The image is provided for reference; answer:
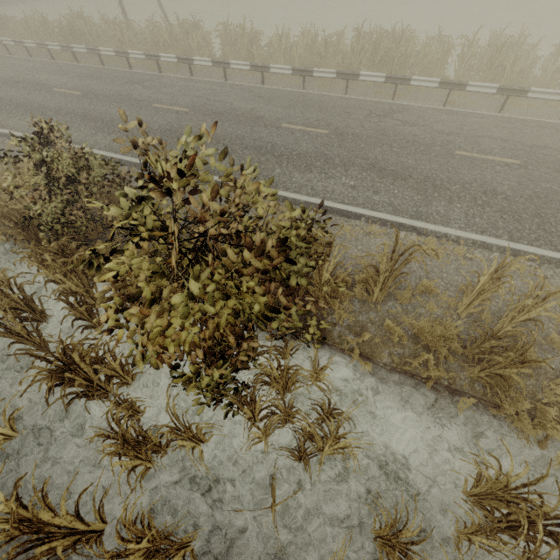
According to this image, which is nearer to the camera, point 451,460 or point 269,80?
point 451,460

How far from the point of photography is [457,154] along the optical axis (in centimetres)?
866

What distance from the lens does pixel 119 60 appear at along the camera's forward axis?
1662 centimetres

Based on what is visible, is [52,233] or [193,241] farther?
[52,233]

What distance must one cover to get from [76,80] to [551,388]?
21.1 m

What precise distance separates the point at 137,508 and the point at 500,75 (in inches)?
703

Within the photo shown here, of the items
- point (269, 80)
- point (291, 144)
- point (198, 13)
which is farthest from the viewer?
point (198, 13)

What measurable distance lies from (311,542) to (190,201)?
15.8 ft

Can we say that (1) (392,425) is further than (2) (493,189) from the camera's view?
No

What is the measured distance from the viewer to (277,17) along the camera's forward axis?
2508cm

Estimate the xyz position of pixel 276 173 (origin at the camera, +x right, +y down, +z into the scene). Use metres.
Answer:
(-0.09, -3.22, 8.48)

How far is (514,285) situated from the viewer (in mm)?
4172

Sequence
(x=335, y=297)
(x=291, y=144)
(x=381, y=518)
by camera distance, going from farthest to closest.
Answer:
(x=291, y=144) > (x=335, y=297) > (x=381, y=518)

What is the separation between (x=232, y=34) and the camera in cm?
1454

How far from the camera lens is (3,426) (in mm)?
4945

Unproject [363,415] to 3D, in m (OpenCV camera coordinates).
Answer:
(1.48, 2.39, 4.95)

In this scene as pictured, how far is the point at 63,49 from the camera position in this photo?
1580 cm

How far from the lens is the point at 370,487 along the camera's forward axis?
4305 mm

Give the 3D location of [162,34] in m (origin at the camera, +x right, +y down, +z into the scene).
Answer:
(-6.60, -13.76, 15.70)

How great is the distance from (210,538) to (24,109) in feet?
55.3

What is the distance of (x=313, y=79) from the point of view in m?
13.8

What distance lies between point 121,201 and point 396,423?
5375 millimetres

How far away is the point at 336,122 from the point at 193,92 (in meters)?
6.90
